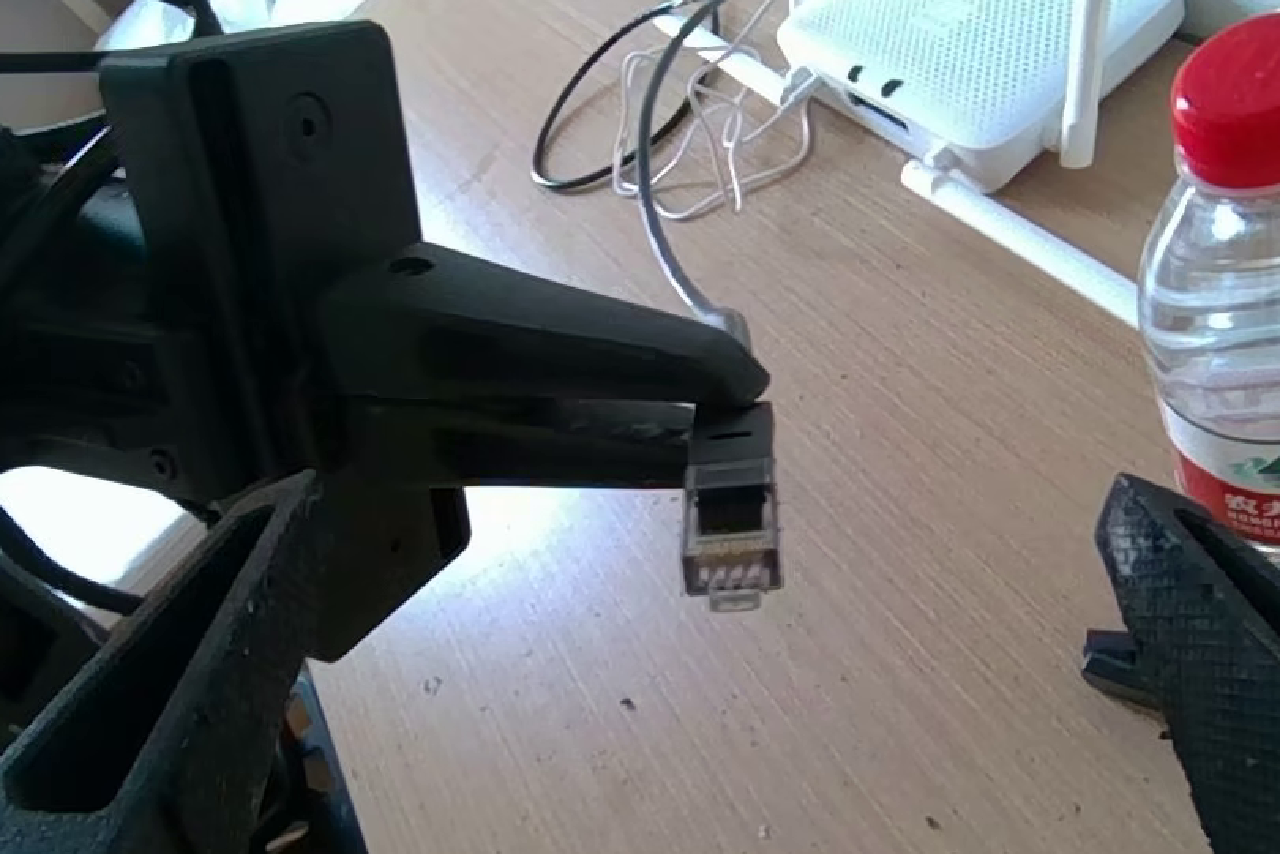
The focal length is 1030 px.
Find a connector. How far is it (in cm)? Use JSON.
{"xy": [718, 456], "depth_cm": 14.9}
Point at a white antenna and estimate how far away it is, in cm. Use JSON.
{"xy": [1083, 65], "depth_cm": 41.7}
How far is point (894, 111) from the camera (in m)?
0.505
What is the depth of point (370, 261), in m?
0.187
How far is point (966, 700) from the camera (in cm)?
37.4
